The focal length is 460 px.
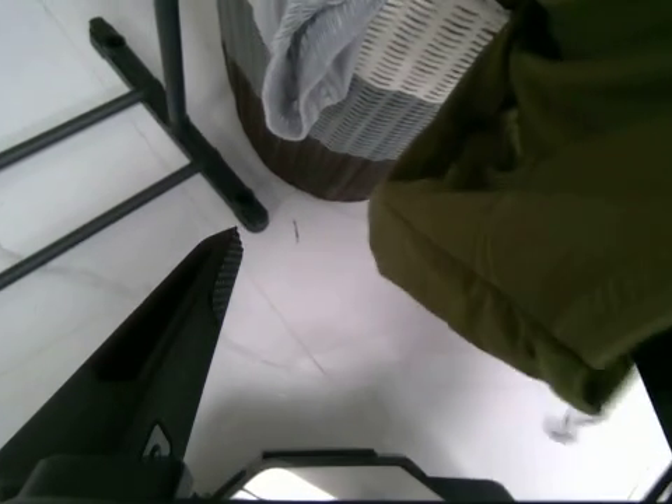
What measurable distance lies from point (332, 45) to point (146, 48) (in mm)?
545

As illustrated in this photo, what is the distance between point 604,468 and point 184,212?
2.811 feet

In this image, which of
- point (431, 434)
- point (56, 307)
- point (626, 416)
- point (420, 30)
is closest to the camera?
point (420, 30)

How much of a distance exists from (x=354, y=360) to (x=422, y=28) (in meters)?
0.495

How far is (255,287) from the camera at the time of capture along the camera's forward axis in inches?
27.96

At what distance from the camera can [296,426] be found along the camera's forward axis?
672 mm

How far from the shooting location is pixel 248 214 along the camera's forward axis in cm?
71.4

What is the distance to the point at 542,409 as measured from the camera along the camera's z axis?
0.775 m

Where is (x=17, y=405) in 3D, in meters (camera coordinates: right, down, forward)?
(-0.395, 0.192, 0.600)

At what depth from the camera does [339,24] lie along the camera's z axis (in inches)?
13.09

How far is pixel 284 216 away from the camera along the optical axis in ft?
2.467

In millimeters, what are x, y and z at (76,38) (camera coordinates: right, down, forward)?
(-403, -334, 744)

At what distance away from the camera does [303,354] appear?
0.701 meters

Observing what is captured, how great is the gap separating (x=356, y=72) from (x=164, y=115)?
1.280ft

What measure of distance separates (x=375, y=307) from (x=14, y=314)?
19.66 inches

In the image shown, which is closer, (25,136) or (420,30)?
(420,30)

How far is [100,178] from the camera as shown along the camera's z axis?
0.695 meters

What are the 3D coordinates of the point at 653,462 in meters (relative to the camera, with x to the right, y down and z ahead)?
(0.613, 0.409, 0.813)

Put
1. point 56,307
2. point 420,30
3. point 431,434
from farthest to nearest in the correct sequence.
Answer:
point 431,434 → point 56,307 → point 420,30

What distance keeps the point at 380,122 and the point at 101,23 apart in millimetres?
488

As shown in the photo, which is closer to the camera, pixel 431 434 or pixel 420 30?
pixel 420 30

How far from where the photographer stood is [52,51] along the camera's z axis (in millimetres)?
729

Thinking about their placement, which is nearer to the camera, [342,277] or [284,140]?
[284,140]
